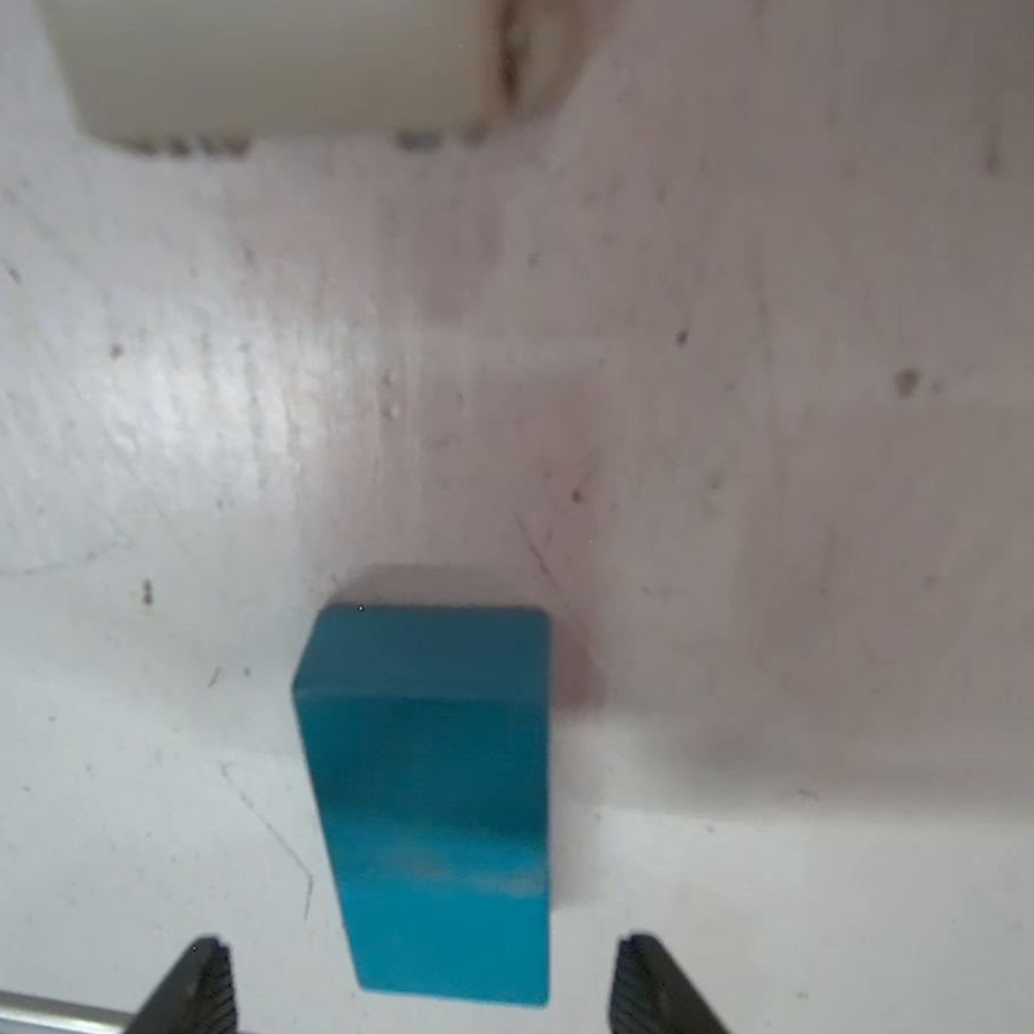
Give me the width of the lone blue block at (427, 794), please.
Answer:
My estimate is 2.9 cm.
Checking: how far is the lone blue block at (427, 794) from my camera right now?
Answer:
I'd say 9.4 cm.
